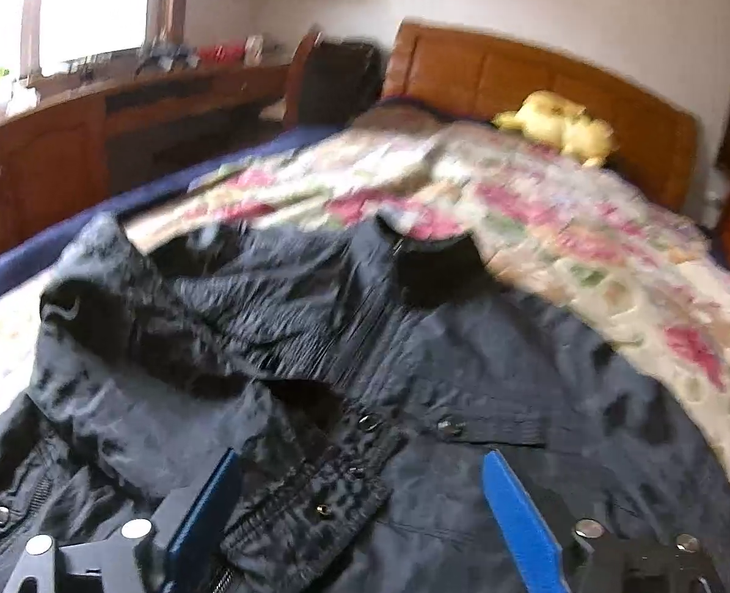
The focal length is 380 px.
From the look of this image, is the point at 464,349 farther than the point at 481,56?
No

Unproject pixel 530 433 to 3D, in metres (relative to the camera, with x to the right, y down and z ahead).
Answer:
(0.122, 0.097, 0.252)

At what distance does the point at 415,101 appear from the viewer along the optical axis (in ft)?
4.810

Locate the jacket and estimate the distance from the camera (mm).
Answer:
(489, 365), 314 mm

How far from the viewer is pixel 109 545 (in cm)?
5.4

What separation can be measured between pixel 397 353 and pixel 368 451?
9.8 centimetres

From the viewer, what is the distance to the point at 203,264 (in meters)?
0.385

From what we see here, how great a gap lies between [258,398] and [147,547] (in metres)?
0.179

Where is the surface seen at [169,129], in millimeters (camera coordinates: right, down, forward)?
(-693, -628, 1177)

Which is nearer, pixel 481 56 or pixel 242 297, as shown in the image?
pixel 242 297

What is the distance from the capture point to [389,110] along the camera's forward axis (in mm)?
1399

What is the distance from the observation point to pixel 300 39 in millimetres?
1709

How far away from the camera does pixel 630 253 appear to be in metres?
0.704

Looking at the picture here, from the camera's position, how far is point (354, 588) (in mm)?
159

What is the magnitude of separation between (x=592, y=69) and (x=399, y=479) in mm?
1800

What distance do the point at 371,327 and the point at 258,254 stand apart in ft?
0.539

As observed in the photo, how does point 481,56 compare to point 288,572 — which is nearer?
point 288,572

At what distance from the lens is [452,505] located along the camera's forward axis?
0.203 meters
